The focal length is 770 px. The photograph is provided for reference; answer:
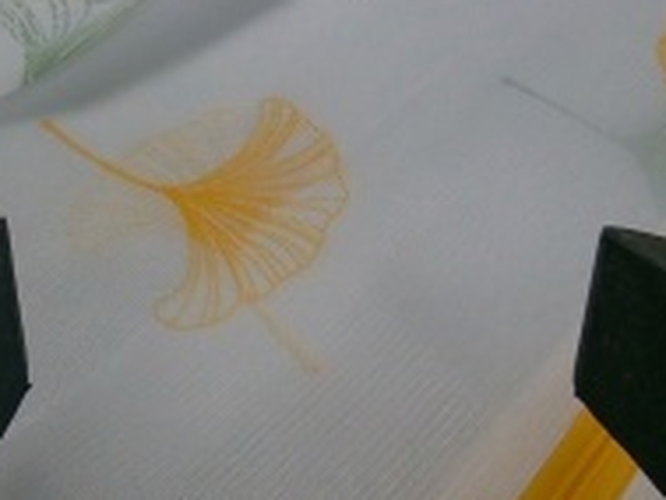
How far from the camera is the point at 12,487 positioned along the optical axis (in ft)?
0.364

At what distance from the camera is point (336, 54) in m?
0.173

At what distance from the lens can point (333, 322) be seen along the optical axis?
137mm

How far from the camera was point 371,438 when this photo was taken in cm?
12.6

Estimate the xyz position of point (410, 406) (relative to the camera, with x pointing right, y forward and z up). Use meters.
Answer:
(0.013, 0.131, -0.027)

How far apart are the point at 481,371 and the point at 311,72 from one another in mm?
75

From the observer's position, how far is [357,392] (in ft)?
0.427

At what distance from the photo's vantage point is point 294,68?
0.169m

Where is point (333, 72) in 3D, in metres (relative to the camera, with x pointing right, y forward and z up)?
(-0.001, 0.170, 0.039)

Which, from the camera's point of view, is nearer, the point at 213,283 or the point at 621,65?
the point at 213,283

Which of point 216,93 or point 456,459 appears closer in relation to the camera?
point 456,459

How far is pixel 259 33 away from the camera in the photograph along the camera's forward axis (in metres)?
0.173

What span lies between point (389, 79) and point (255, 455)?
0.090 m

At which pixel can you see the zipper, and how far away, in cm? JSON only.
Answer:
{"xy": [562, 484], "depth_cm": 12.8}

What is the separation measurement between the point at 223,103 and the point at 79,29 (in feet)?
0.122

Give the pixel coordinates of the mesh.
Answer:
(244,198)

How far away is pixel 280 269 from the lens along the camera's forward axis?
0.462ft

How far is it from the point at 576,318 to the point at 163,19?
10.7 centimetres

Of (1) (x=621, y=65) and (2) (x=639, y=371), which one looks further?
(1) (x=621, y=65)
